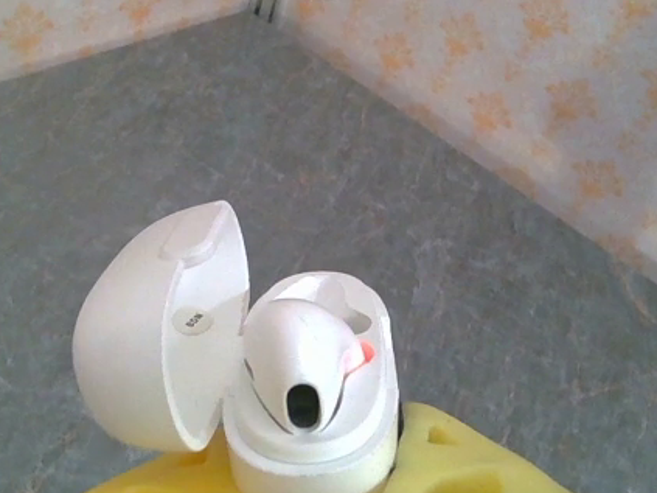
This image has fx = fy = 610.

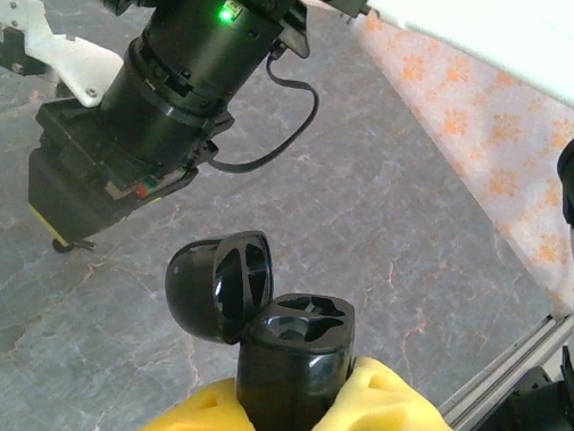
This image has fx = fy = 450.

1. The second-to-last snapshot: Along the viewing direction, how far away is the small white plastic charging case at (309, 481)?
about 65 millimetres
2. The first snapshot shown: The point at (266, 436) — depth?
about 65 millimetres
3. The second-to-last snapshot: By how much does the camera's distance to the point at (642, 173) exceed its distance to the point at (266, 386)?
about 596 millimetres
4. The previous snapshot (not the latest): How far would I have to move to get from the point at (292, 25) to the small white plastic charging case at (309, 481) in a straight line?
about 834 millimetres
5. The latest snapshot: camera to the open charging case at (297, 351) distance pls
about 75 millimetres
